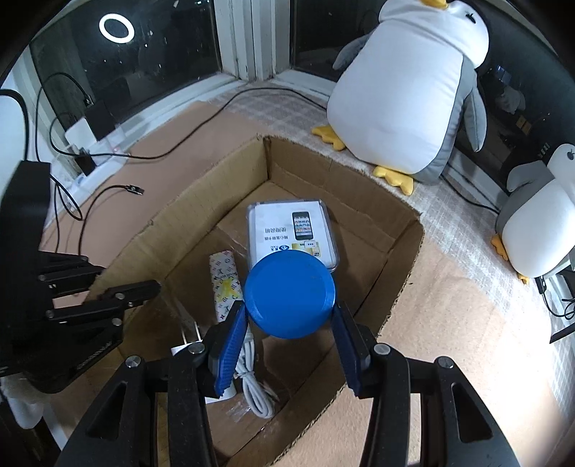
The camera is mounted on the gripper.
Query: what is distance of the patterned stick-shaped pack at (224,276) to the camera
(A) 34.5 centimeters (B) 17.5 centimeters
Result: (B) 17.5 centimeters
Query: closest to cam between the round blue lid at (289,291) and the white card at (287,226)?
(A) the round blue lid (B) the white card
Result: (A) the round blue lid
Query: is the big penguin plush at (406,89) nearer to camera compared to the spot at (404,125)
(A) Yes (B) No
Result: (A) Yes
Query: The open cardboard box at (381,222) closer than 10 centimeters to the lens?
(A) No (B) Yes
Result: (A) No
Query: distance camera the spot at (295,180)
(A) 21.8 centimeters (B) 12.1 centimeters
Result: (A) 21.8 centimeters
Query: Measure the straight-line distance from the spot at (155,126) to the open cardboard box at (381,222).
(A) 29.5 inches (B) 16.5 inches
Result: (B) 16.5 inches
